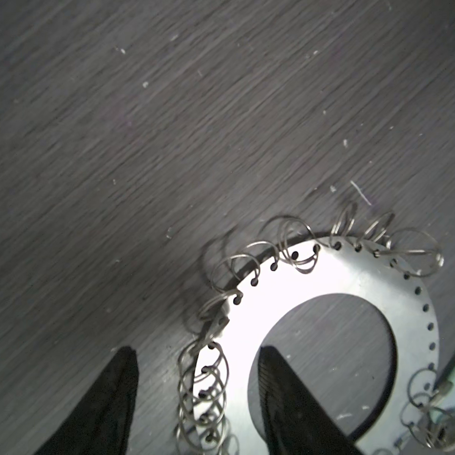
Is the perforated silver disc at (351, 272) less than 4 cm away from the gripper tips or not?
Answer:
No.
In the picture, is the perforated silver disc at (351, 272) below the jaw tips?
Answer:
No.
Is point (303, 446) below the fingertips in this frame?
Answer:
Yes.
